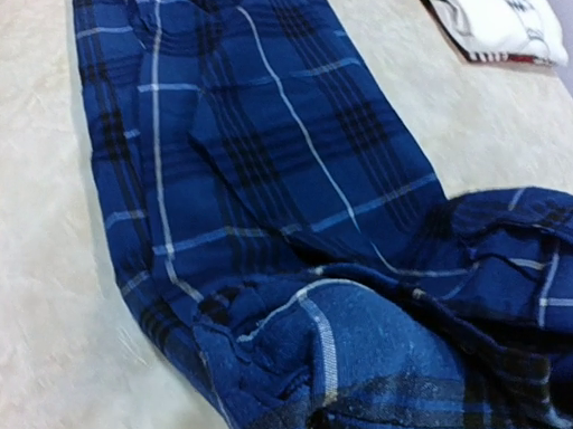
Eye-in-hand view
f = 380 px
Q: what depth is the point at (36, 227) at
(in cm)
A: 22.6cm
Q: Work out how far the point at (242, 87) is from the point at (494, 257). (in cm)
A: 21.1cm
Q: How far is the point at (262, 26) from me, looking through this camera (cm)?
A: 30.4cm
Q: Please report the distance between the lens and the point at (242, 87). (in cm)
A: 27.7cm
